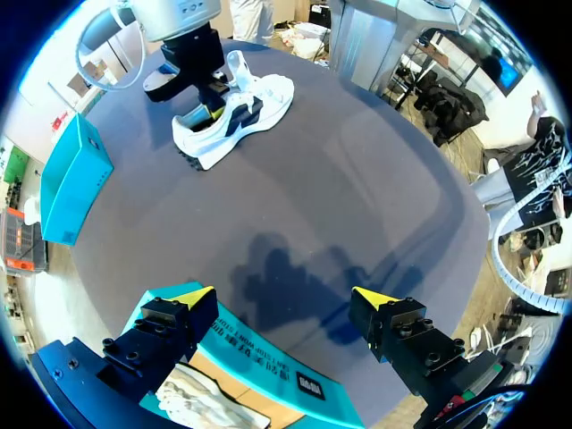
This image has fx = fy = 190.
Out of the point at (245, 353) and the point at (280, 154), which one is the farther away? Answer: It would be the point at (280, 154).
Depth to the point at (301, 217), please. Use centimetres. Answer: Somewhere near 33.4 centimeters.
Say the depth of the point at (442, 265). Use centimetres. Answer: That's 31.7 centimeters.
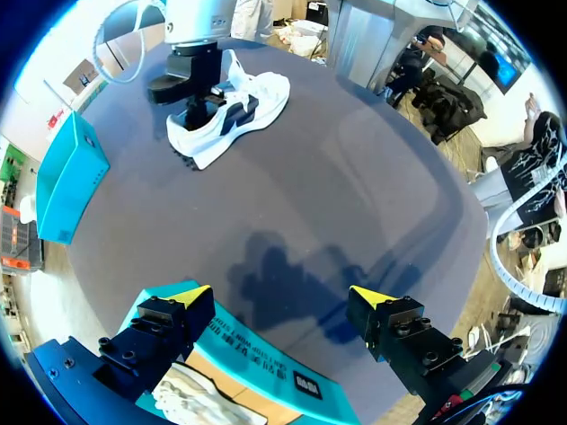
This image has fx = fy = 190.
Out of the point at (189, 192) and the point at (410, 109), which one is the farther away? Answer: It would be the point at (410, 109).
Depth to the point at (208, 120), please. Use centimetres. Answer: Somewhere near 29.8 centimeters.
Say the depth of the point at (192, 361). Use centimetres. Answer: That's 25.2 centimeters.
